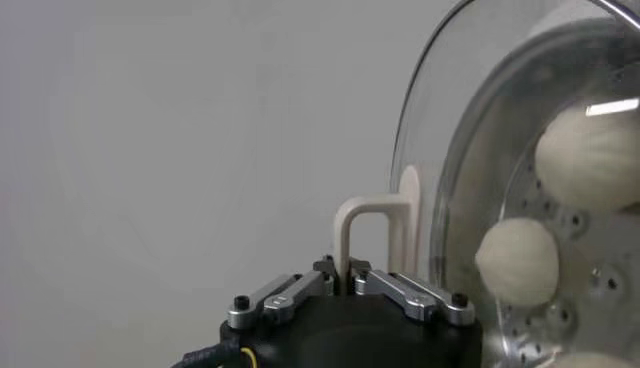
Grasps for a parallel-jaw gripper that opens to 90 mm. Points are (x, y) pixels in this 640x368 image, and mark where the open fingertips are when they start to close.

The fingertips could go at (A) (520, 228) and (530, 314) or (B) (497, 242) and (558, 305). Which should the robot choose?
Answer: B

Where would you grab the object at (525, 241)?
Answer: [[516, 213], [520, 313]]

